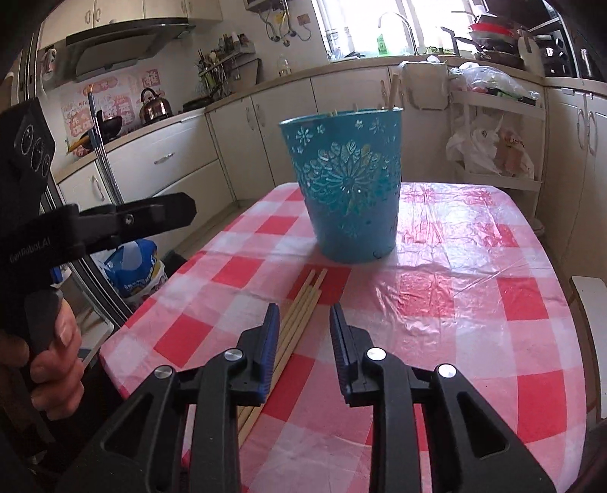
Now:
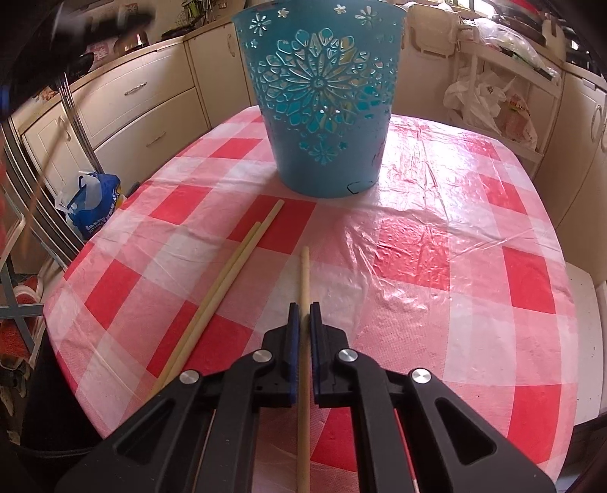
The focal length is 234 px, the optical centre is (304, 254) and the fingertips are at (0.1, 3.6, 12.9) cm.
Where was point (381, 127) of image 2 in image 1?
[394, 205]
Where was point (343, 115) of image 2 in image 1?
[366, 201]
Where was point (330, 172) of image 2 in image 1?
[359, 243]
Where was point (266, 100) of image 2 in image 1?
[310, 192]
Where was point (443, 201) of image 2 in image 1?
[447, 253]
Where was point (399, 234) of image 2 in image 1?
[414, 284]
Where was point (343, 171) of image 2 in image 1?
[369, 242]
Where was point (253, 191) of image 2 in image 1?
[300, 261]
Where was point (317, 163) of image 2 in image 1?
[350, 238]
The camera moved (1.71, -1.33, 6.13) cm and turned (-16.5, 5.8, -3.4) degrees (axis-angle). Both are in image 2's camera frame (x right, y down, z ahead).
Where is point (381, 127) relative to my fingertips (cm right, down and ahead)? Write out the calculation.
Same point in image 1: (394, 205)
Lens distortion: too large to triangulate
Depth by eye ≈ 15.2 cm
Right of the camera ≈ 5.8 cm
Down from the camera ≈ -9.7 cm
Offset = (right, down, depth) - fingertips = (5.8, -9.7, 15.2) - (0.1, 3.6, 12.9) = (5.7, -13.3, 2.3) cm
Between the fingers? no
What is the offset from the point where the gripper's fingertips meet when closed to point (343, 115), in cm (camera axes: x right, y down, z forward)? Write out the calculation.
Same point in image 1: (366, 201)
Lens distortion: too large to triangulate
Depth by eye ≈ 13.4 cm
Right of the camera ≈ 2.6 cm
Down from the camera ≈ -9.2 cm
Offset = (right, down, depth) - fingertips = (2.6, -9.2, 13.4) - (0.1, 3.6, 12.9) = (2.5, -12.8, 0.5) cm
Between the fingers? no
